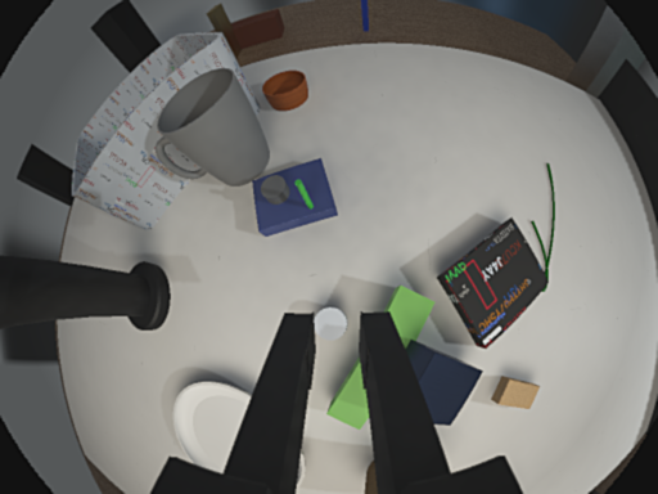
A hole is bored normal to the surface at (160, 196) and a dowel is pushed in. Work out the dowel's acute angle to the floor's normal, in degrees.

Roughly 90 deg.

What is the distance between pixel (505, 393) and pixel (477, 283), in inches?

Roughly 5 inches.

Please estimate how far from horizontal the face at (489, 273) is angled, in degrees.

Roughly 0 deg.

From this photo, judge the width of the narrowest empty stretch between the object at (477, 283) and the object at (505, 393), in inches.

Roughly 2 inches.

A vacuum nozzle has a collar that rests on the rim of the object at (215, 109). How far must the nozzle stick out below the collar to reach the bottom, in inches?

Roughly 4 inches.

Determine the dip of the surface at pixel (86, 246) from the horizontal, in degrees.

Roughly 0 deg.

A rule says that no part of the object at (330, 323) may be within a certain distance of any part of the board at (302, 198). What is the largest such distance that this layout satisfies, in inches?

Roughly 3 inches.

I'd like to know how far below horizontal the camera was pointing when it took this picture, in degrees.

Roughly 74 deg.

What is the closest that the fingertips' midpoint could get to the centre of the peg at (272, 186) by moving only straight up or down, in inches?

Roughly 5 inches.

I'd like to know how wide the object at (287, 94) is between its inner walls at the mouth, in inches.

Roughly 2 inches.

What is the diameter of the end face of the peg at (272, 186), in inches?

Roughly 1 inch.

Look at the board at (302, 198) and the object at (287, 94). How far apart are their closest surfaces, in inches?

Roughly 4 inches.

